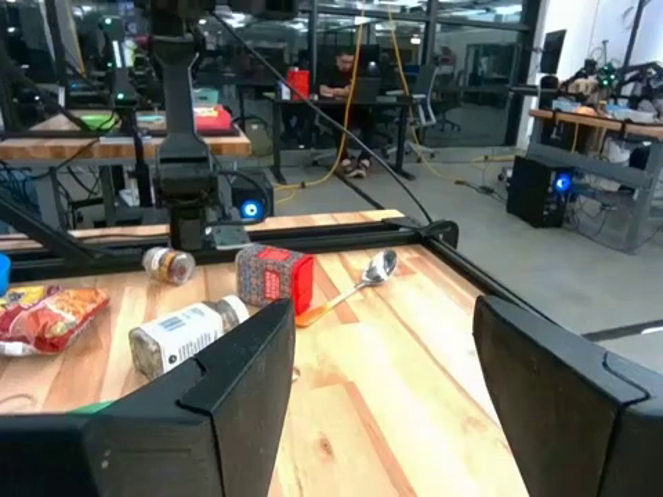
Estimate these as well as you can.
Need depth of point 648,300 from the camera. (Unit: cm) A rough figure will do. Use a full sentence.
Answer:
Measured from the camera, point 648,300 is 239cm away.
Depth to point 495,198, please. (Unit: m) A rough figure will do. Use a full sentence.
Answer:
Seen from the camera, point 495,198 lies at a depth of 4.14m.
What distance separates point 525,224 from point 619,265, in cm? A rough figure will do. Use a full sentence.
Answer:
In the real scene, point 525,224 and point 619,265 are separated by 82cm, point to point.
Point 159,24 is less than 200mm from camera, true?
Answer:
no
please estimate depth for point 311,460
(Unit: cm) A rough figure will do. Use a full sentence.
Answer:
Relative to the camera, point 311,460 sits at a depth of 34cm.
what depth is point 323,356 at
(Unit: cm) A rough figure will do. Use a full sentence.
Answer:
Seen from the camera, point 323,356 lies at a depth of 46cm.
